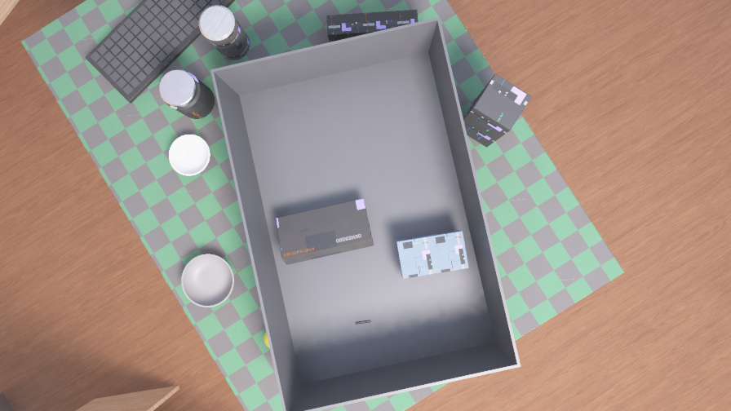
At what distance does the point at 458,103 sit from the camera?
0.893 metres

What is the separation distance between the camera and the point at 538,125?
6.091 ft

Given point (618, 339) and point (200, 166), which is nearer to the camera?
point (200, 166)

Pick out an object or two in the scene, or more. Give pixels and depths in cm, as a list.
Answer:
- bowl [189,155]: 107.0 cm
- jar [186,94]: 96.3 cm
- can [224,32]: 95.7 cm
- box [494,111]: 86.7 cm

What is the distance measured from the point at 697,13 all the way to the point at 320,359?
1.780 metres

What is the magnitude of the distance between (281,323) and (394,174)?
36.1cm

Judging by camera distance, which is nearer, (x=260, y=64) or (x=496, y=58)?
(x=260, y=64)

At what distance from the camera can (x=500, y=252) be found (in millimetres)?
1050

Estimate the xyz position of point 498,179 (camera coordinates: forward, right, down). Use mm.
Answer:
(1056, 264, -51)

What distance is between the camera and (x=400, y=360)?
3.428 ft

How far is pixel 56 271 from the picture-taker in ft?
6.175

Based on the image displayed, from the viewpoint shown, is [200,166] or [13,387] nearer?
[200,166]

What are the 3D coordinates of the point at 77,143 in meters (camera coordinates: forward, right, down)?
(1.897, -1.031, -0.223)

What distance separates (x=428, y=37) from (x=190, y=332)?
4.503ft

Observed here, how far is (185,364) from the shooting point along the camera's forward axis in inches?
73.16

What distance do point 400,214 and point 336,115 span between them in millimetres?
237

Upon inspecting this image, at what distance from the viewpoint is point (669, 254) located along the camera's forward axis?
182.9cm

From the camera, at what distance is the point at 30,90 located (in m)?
1.909
